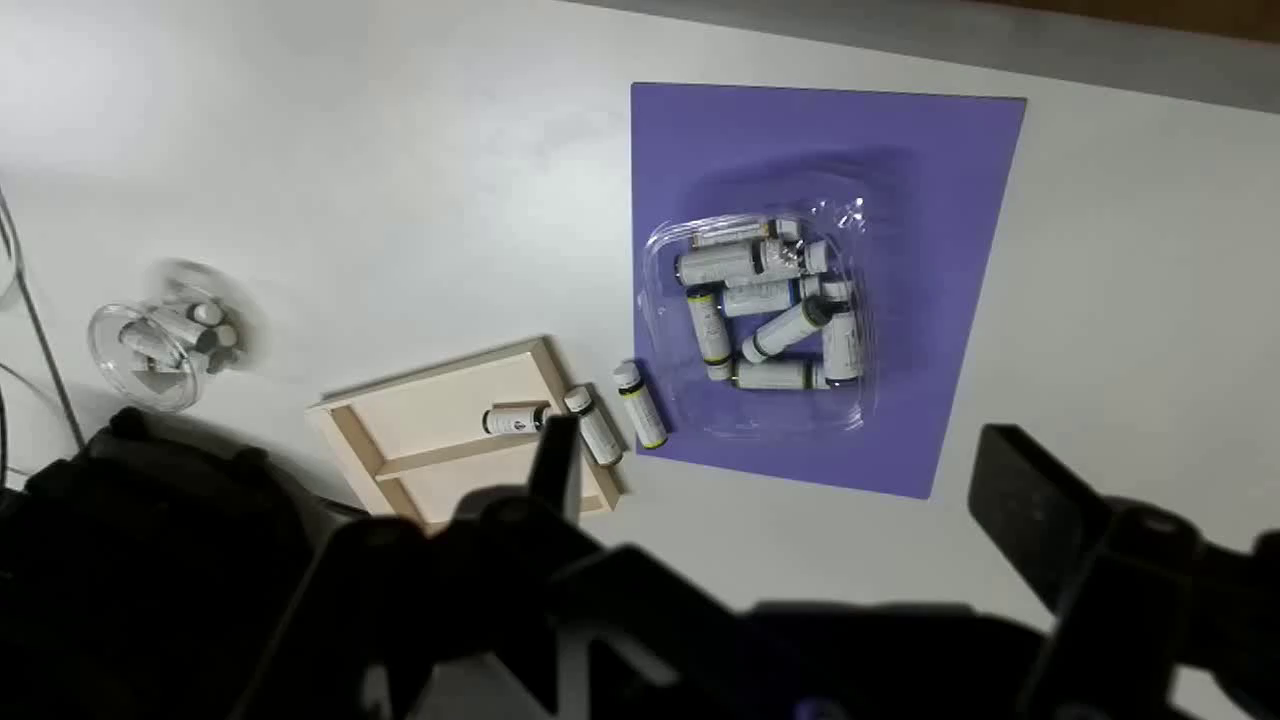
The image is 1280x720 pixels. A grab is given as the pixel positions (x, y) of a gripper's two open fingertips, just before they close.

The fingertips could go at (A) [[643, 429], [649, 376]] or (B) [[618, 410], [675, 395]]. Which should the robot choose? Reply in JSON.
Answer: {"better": "B", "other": "too_narrow"}

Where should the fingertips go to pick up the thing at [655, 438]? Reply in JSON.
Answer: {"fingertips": [[612, 408], [678, 392]]}

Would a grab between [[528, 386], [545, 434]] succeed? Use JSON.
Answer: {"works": true}

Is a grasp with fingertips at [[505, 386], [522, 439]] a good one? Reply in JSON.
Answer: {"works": false, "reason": "blocked"}

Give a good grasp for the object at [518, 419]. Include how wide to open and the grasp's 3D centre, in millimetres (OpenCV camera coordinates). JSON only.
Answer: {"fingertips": [[479, 411], [555, 407]], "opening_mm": 81, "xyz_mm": [-122, 44, 696]}

